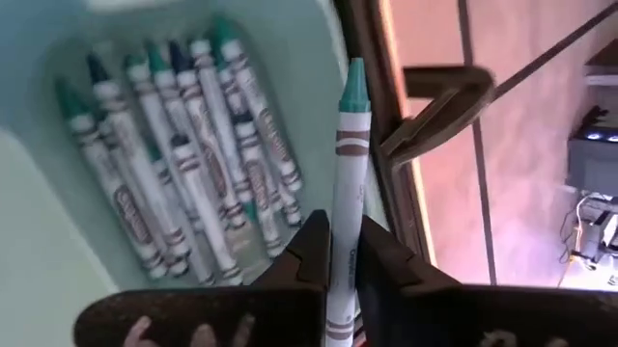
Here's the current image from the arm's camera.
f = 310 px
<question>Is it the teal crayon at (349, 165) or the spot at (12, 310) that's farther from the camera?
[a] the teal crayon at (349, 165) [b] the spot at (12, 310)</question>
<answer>b</answer>
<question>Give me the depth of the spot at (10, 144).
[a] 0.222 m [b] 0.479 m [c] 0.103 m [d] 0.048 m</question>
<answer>c</answer>
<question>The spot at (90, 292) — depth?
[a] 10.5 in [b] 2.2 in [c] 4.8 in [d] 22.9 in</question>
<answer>c</answer>
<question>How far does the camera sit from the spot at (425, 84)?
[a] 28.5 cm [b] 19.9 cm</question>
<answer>b</answer>
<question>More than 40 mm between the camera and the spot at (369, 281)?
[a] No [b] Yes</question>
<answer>b</answer>
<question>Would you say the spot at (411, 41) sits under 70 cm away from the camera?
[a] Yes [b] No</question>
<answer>b</answer>
